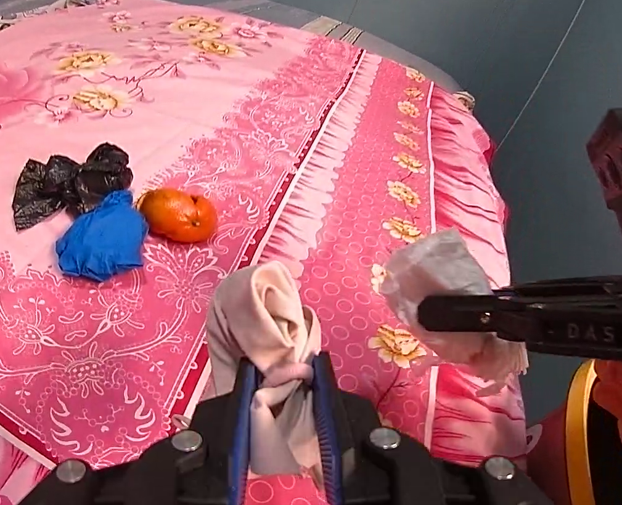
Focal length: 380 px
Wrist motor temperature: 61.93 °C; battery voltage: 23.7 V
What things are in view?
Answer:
In view are a black plastic bag, a crumpled blue item, an orange fruit, a pale pink cloth, a crumpled white wad, black grippers and a floral bedspread.
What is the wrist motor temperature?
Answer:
The wrist motor temperature is 61.93 °C.
Find the distance between the spot located at 103,238 and the camera. I need it in mm. Answer in a sentence.
Answer:
It's roughly 257 mm from the lens.
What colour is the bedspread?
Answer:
The bedspread is mainly pink.
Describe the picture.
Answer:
A black gripper holds a pale pink cloth over a pink floral bedspread, with a black bag, a crumpled blue item and an orange fruit to the left and a white wad held by another black gripper to the right.
Check which of the crinkled black plastic bag located at 69,181 and the point at 357,54 is farther from the camera. Answer in a sentence.
Answer:
The point at 357,54 is further away.
